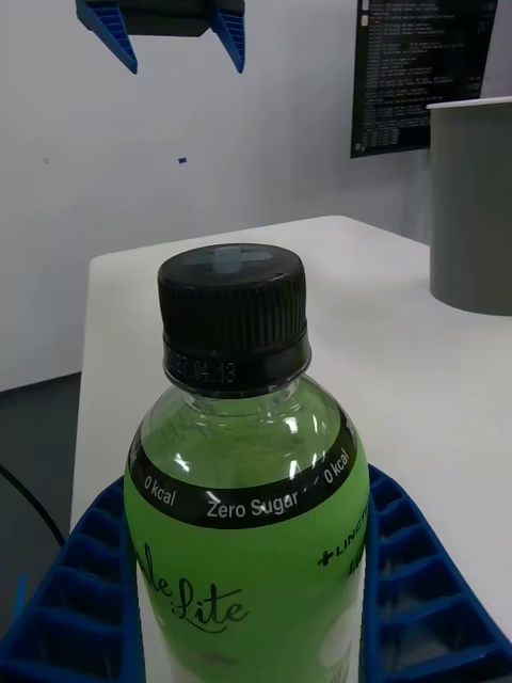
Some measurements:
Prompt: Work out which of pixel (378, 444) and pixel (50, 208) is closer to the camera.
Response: pixel (378, 444)

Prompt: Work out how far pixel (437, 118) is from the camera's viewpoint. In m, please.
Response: 0.46 m

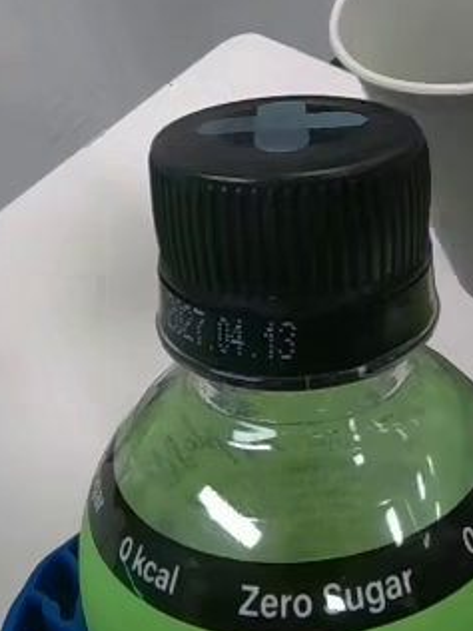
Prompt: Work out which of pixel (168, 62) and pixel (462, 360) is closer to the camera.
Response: pixel (462, 360)

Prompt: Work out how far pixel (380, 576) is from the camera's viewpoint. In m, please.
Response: 0.10 m

